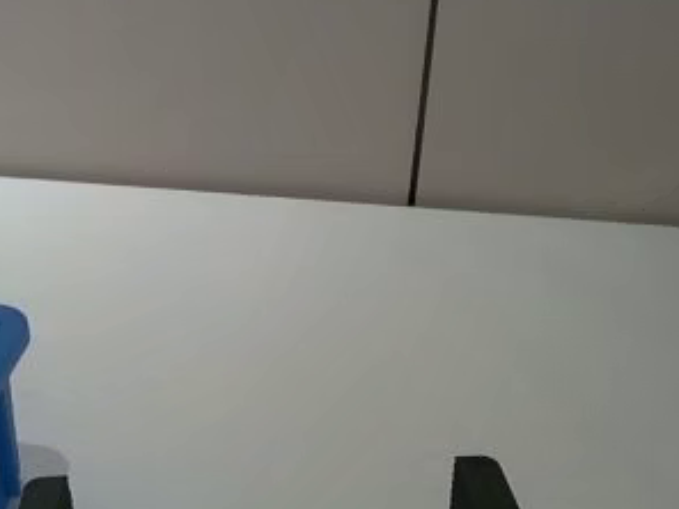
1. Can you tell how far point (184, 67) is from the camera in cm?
53.7
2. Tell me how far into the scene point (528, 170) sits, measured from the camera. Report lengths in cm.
56.2
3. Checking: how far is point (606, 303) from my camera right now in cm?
47.2
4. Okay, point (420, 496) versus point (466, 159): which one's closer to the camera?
point (420, 496)
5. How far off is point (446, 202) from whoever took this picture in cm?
57.4
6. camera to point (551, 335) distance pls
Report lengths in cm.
44.6
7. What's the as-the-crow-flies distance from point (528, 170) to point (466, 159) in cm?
3.8
